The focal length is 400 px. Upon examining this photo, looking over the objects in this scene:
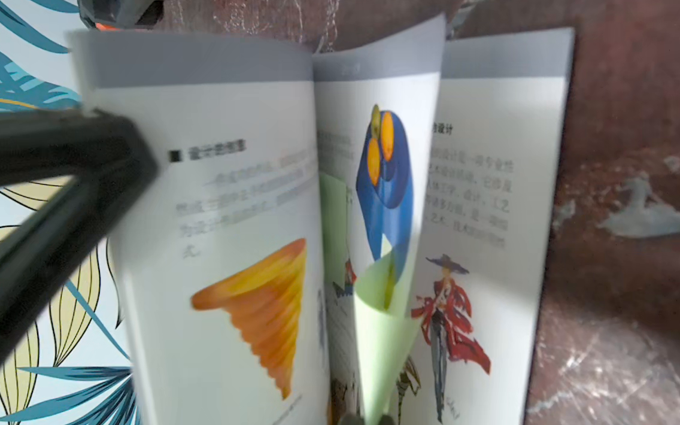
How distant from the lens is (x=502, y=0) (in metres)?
0.114

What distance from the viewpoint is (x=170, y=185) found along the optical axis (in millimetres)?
112

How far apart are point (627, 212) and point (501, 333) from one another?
0.053 meters

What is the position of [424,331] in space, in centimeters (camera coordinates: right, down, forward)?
(3.4, 4.4, 15.9)

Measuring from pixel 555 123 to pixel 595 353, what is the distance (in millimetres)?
58

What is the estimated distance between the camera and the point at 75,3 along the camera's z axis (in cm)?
60.3

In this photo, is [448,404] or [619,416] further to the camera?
[448,404]

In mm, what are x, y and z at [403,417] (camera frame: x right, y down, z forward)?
(27, 81, 171)

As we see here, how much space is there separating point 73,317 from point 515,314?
0.717 m

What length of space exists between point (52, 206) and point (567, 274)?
0.129 meters

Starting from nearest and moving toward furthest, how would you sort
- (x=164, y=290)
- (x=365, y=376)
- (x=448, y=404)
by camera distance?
1. (x=365, y=376)
2. (x=164, y=290)
3. (x=448, y=404)

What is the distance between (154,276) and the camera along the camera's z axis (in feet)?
0.377

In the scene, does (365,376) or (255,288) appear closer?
(365,376)

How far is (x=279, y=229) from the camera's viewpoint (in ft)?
0.435

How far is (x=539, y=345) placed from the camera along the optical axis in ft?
0.385

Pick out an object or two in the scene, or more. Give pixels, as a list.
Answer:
- green sticky note (380, 348)

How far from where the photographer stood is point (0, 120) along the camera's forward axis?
0.276 ft

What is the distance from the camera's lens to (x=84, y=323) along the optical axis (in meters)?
0.663
